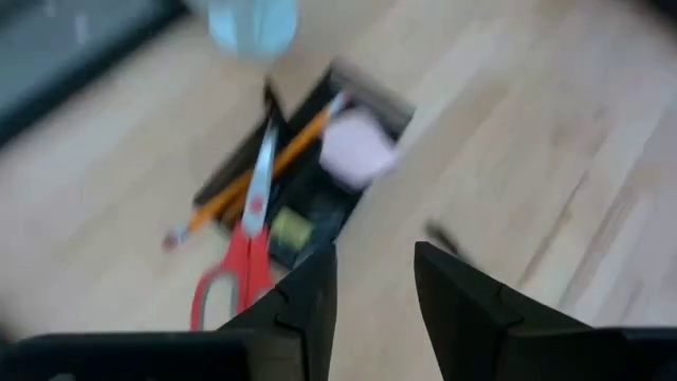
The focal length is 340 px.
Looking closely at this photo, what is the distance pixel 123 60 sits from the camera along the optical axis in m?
0.372

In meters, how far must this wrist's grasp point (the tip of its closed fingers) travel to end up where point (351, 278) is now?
0.249

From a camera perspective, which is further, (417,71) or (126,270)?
(417,71)

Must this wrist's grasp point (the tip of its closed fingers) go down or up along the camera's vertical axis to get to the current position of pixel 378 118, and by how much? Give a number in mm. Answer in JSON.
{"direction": "up", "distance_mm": 103}

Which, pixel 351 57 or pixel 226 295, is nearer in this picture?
pixel 226 295

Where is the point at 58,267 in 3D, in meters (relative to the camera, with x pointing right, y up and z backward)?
(-0.262, -0.068, -0.313)

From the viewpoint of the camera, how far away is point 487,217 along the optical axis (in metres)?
0.387

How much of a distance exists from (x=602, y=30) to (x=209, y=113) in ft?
1.794

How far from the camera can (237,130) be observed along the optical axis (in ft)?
1.221

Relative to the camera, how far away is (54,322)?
30.2cm

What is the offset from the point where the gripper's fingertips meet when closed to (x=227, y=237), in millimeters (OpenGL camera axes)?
(-123, -24, -232)

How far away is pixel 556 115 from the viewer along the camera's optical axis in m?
0.436

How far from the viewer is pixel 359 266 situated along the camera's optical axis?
35.4 cm

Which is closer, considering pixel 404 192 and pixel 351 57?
pixel 404 192

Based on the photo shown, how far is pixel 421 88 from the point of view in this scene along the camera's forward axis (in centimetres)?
41.8

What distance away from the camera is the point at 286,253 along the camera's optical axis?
315 millimetres

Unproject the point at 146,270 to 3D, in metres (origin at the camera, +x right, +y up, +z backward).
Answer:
(-0.186, -0.073, -0.324)

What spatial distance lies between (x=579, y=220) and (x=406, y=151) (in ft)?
0.729

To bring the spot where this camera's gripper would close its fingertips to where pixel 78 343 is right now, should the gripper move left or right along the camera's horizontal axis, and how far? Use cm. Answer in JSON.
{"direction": "left", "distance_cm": 3.7}

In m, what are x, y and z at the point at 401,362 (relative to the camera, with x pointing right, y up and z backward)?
(0.059, -0.166, -0.336)

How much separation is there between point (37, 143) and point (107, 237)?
0.122m

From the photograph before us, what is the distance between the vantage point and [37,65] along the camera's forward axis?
355 millimetres

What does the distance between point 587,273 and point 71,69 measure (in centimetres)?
59.8

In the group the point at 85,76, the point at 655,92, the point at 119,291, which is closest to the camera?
the point at 119,291

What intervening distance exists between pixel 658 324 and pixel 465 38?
16.00 inches

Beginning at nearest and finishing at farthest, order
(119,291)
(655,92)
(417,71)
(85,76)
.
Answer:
1. (119,291)
2. (85,76)
3. (417,71)
4. (655,92)

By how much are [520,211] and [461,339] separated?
37.1cm
